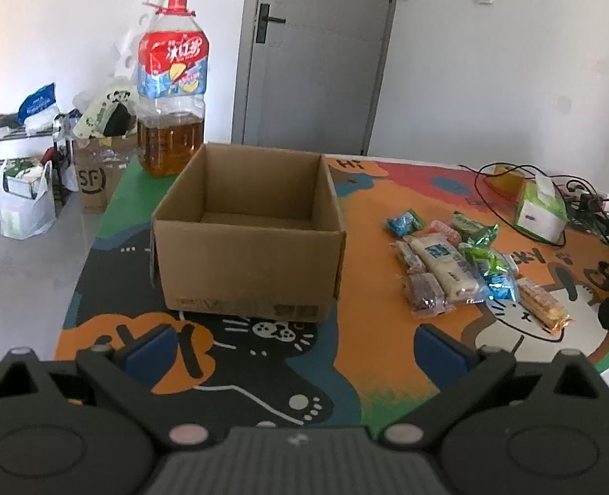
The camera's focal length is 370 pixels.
Q: What's the depth of the point at [382, 281] in this frame (cm)? Leave out the unit.
A: 42.0
Q: Camera-to-point at [18, 62] range (cm)? Leave out the unit.
A: 141.5
Q: Is the point at [148, 201] nearer the camera than the point at [387, 179], or is it the reverse?
A: point at [148, 201]
Q: Give me the depth of the point at [247, 71]. Measure in cm. Leave out the unit.
A: 187.2
Q: how far apart the point at [536, 328] and the point at [387, 179]
Measure in cm. Leave out the unit.
A: 41.5
Q: Which is more close to camera, the point at [536, 328] or the point at [311, 203]?
A: point at [536, 328]
